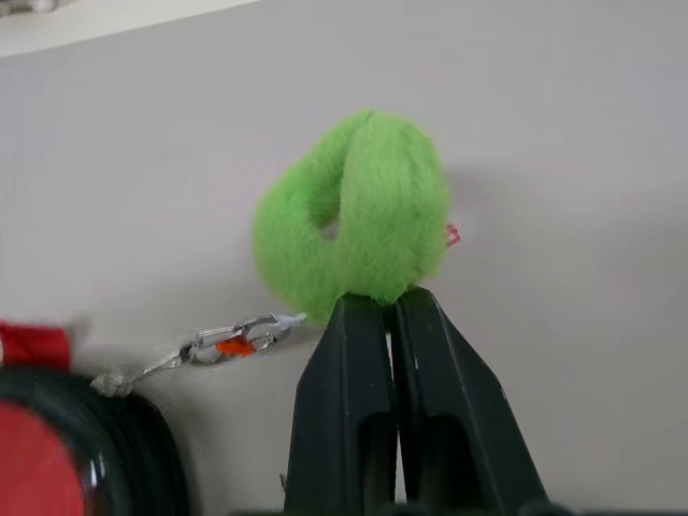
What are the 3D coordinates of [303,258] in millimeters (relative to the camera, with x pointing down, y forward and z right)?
(0, 108, -9)

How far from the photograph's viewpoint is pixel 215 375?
13.6cm

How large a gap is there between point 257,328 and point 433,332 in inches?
2.92

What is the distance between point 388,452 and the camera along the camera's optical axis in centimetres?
6.5

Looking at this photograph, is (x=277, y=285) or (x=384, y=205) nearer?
(x=384, y=205)

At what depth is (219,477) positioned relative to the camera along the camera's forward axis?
4.95 inches

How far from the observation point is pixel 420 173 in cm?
8.9

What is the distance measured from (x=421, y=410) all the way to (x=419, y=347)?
1.1 centimetres

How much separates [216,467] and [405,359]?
0.088 m

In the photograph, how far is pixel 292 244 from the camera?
11.0 cm

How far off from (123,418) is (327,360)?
0.287 feet

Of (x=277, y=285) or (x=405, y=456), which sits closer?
(x=405, y=456)

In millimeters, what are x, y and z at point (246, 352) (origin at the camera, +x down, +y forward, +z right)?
(29, 132, -29)

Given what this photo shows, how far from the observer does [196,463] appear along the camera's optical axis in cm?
12.8

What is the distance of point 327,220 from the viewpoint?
114 millimetres

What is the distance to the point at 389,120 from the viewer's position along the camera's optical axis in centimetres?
9.8
